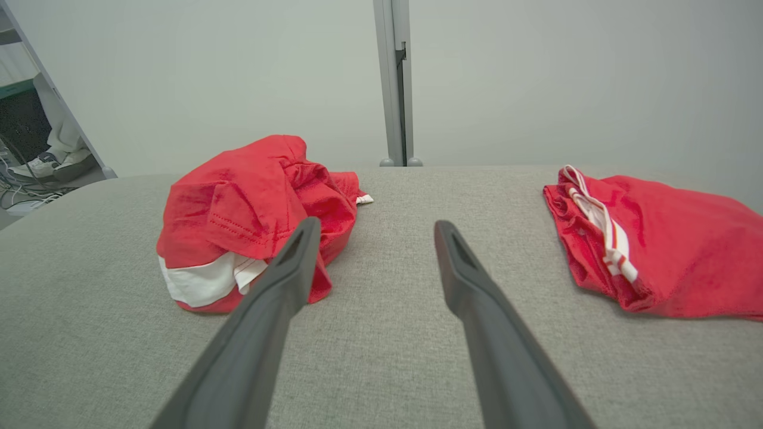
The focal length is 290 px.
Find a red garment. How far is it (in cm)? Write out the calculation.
Position in the image: (242, 200)
Edges: (161, 233), (356, 212)
Size in pixels = √((356 − 161)² + (233 − 212)²) = 196 px
Real size ≈ 14.8 cm
Depth = focal length × real size / size in pixels = 290 × 14.8 / 196 = 21.9 cm
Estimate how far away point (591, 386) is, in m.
0.167
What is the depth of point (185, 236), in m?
0.207
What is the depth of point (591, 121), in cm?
59.0
